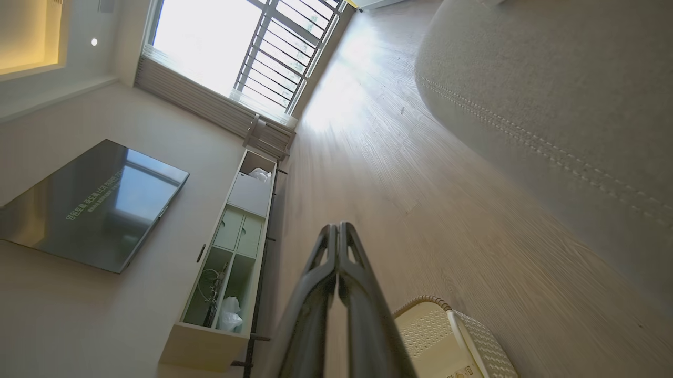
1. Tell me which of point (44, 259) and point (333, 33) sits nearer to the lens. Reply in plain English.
Should be point (44, 259).
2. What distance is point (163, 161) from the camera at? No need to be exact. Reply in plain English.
Roughly 2.5m from the viewpoint.
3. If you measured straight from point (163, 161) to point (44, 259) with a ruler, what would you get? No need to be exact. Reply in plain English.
That's roughly 1.3m.
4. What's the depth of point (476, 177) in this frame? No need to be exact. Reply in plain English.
It's about 0.7m away.
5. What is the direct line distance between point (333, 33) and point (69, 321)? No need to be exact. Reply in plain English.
~3.6m
